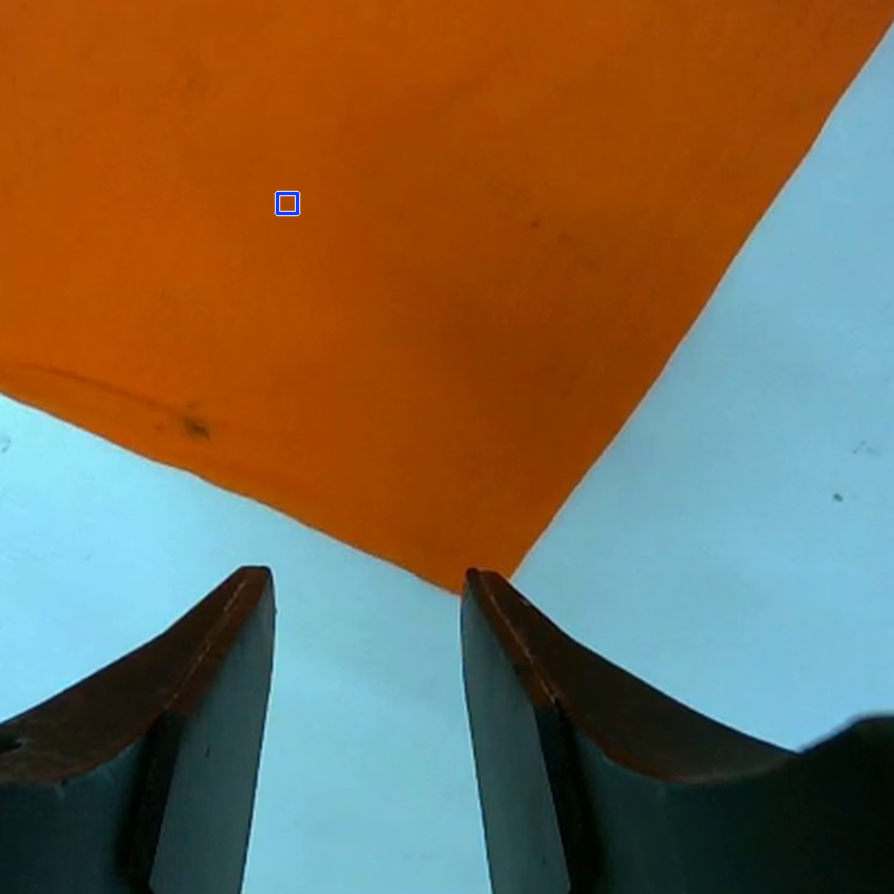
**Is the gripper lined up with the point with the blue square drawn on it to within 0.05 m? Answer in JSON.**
{"value": true}

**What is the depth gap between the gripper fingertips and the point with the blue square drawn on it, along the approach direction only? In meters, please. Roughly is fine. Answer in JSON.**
{"value_m": 0.12}

